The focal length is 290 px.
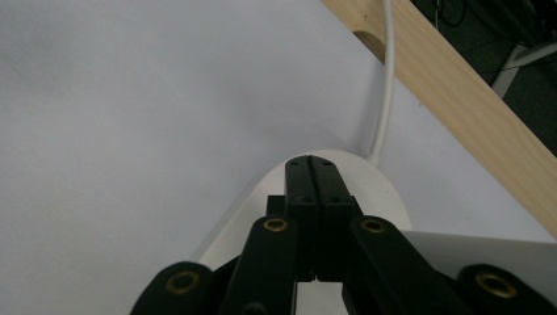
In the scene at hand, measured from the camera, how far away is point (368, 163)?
0.161 m

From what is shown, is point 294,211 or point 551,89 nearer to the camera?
point 294,211

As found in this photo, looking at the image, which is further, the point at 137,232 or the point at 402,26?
the point at 402,26

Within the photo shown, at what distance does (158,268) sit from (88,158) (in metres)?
0.066

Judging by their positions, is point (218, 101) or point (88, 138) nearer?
point (88, 138)

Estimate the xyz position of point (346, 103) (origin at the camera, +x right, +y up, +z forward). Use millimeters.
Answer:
(47, 37, 196)

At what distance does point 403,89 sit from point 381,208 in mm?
104

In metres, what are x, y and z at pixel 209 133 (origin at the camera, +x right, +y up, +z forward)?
(-0.039, 0.014, 0.164)

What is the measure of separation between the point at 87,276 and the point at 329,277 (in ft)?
0.400

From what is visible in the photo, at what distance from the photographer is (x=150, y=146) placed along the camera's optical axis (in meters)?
0.154

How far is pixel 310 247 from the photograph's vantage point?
0.076m

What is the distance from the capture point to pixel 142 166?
0.151 meters

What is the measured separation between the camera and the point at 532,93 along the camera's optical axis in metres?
1.323

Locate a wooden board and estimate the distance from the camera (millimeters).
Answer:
[460,99], 256 millimeters

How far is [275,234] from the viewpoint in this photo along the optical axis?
0.219ft

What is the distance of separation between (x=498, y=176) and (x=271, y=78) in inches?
8.89

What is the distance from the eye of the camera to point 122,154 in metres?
0.149

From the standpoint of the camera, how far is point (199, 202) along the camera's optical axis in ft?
0.510
